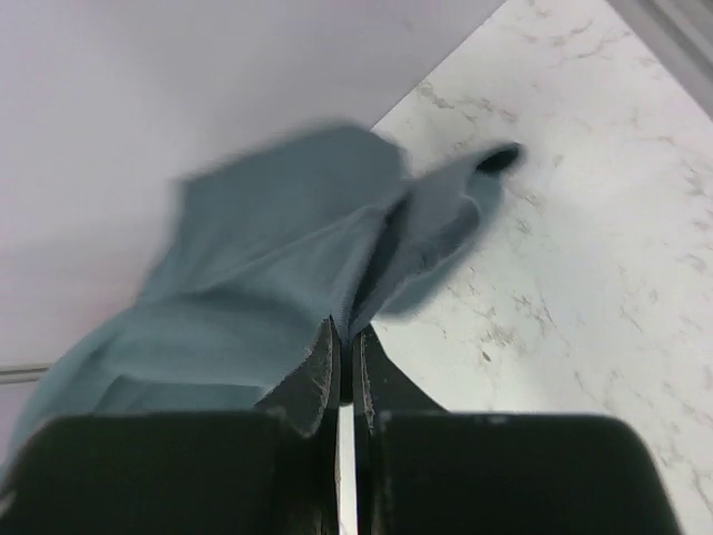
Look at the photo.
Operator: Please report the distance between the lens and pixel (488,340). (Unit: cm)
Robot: Looks like 47.2 cm.
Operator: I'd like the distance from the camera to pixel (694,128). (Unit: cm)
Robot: Maybe 36.9 cm.
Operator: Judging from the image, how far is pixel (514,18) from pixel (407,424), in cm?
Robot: That's roughly 56.3 cm.
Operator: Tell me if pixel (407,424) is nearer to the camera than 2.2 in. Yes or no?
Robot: yes
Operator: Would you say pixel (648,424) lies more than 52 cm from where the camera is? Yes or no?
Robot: no
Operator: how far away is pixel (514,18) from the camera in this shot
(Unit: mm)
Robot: Around 482 mm.
